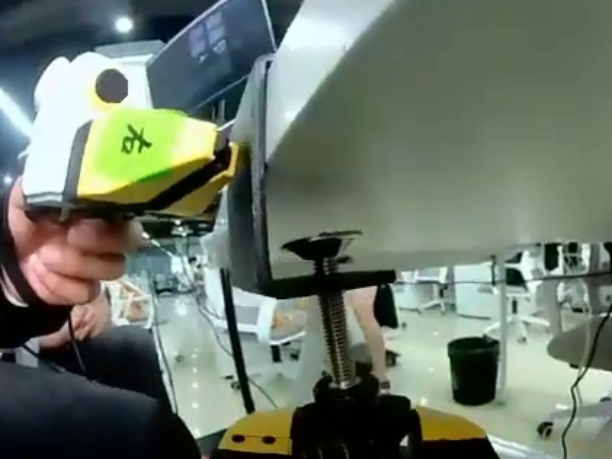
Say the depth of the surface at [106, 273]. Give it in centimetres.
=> roughly 13.9 centimetres
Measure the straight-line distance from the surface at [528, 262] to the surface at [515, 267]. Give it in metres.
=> roughly 0.167 metres
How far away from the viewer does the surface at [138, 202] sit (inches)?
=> roughly 3.6 inches
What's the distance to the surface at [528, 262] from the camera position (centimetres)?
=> roughly 190.6 centimetres
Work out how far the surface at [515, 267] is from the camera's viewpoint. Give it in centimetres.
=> roughly 188.1 centimetres
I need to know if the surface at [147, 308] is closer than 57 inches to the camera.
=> no
